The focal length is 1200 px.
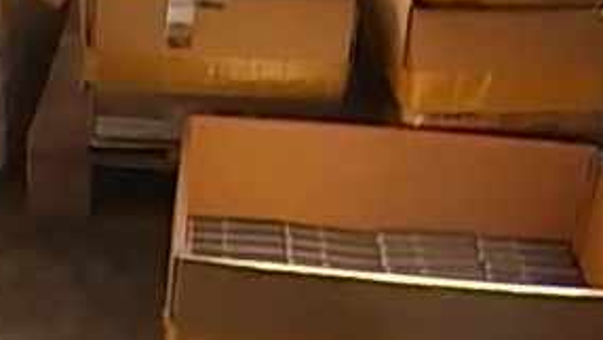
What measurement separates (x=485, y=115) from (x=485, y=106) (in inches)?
0.47

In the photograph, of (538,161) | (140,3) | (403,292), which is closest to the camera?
(403,292)

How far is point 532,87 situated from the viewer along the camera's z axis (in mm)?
1581

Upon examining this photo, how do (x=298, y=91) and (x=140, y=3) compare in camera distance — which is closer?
(x=140, y=3)

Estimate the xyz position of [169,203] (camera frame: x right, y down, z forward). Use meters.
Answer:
(-0.183, 0.047, 1.661)

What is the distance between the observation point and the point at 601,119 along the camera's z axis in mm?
1595

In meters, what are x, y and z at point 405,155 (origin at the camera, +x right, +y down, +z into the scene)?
(0.141, -0.020, 1.632)

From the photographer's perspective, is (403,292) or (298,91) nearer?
(403,292)

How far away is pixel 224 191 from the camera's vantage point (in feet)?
5.35

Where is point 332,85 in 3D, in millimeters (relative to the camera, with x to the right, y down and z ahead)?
(41, -113, 1621)

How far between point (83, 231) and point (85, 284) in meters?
0.09

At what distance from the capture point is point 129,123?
1.60 m

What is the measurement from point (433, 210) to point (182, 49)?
1.425 ft

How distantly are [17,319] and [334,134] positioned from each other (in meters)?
0.48

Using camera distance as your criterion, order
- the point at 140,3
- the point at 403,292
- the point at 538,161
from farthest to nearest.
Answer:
the point at 538,161 > the point at 140,3 > the point at 403,292

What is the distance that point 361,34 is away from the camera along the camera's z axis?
5.129 feet

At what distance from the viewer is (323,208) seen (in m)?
1.64

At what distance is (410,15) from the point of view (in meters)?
1.54

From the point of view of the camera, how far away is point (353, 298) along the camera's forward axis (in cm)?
134.5

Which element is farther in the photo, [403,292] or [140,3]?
[140,3]

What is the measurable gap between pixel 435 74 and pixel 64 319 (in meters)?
0.58

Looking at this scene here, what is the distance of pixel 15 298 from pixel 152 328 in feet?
0.62

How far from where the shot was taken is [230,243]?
1.67 metres
